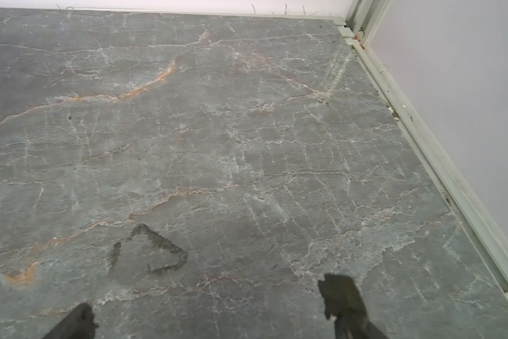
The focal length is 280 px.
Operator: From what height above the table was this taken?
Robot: Approximately 17.8 centimeters.
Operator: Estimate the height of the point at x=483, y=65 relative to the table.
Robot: Approximately 5.3 centimeters.
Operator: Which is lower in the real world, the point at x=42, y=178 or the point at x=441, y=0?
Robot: The point at x=42, y=178.
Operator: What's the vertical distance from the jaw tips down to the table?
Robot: Approximately 7.3 centimeters.
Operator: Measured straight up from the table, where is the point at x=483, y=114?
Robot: Approximately 3.3 centimeters.
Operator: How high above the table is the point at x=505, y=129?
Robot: Approximately 3.8 centimeters.
